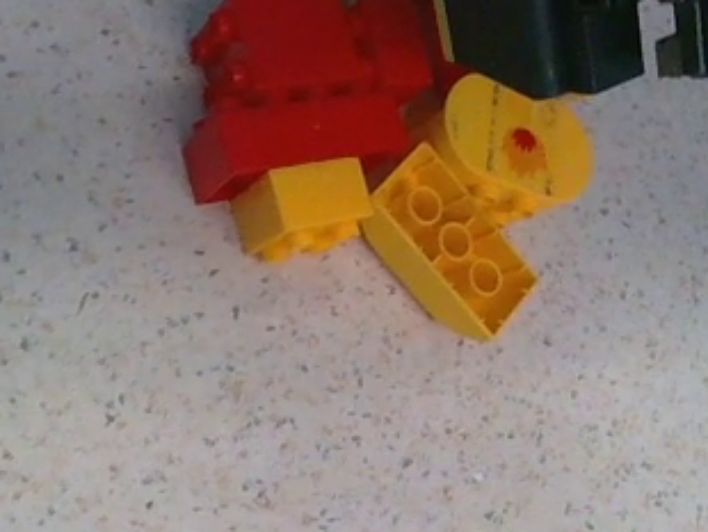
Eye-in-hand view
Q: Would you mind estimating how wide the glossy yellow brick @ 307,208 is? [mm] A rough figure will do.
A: approx. 25mm
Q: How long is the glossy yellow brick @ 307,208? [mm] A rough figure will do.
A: approx. 42mm
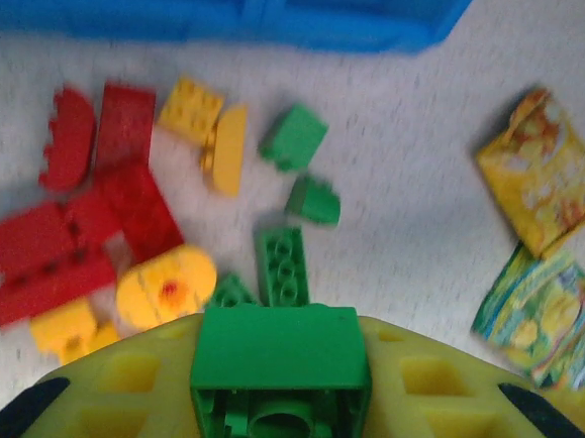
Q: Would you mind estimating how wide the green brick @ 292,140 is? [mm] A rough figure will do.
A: approx. 35mm
